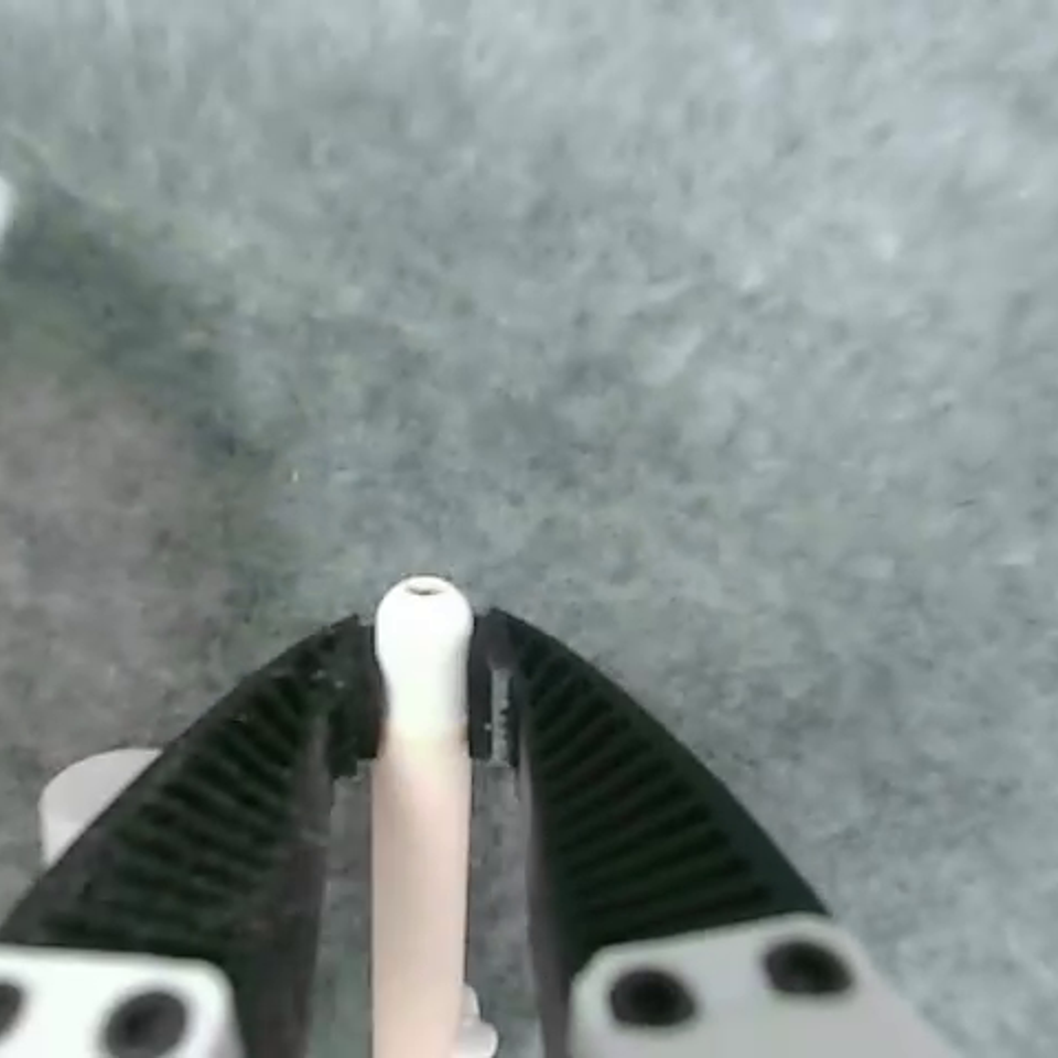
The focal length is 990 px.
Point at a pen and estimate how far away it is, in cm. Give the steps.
Pixel: (422, 750)
Edges: (373, 816), (468, 816)
Apparent size = 468 - 373 = 95 px
Physical size: about 1.2 cm
Distance from the camera = focal length * physical size / apparent size = 990 * 1.2 / 95 = 12.5 cm
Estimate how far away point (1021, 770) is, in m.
0.134
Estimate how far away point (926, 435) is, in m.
0.121
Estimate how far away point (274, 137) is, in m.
0.113
